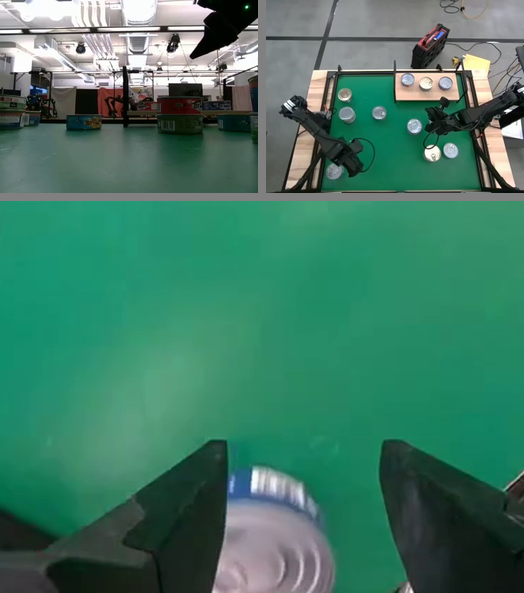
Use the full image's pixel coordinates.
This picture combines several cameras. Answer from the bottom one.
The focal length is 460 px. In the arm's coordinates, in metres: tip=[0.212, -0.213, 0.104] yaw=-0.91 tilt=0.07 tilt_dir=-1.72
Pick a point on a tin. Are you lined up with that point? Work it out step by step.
Tin: pixel (266, 558)
Going straight down, the gripper lands at: (276, 329)
Offset right in the image ≈ -0.006 m
Offset up in the image ≈ -0.108 m
Image right, in the arm's axes = (cos(yaw), sin(yaw)) = (cos(-0.91), sin(-0.91)) = (0.614, -0.790)
Image up, in the arm's axes = (-sin(yaw), cos(yaw)) = (0.790, 0.614)
Move = offset right · image right + offset up · image up = -0.006 · (0.614, -0.790) + (-0.108) · (0.790, 0.614) = (-0.089, -0.062) m
Target = tip + move = (0.212, -0.213) + (-0.089, -0.062) = (0.123, -0.275) m
Length of the move = √((-0.089)² + (-0.062)²) = 0.108 m
Lined up (within 0.02 m)? 0.108 ≥ 0.02, so no
